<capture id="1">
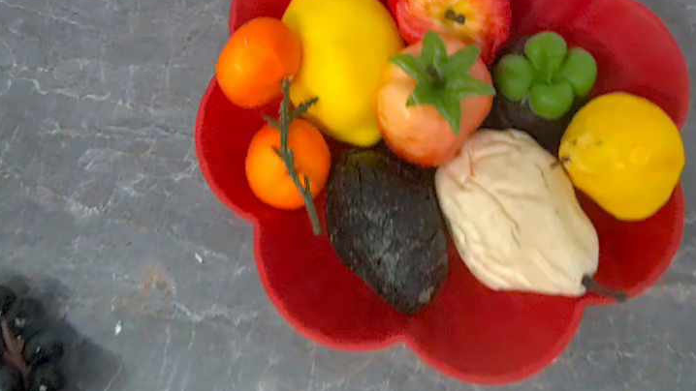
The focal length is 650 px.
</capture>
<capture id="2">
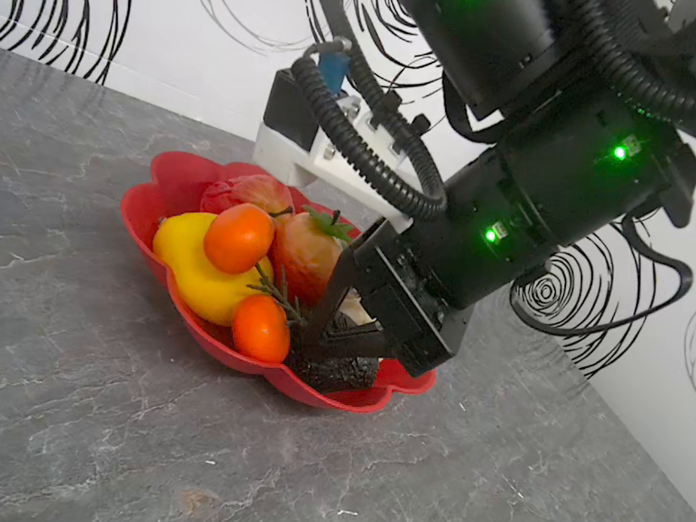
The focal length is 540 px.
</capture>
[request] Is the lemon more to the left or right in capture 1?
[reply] right
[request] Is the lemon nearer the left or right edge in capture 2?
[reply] left
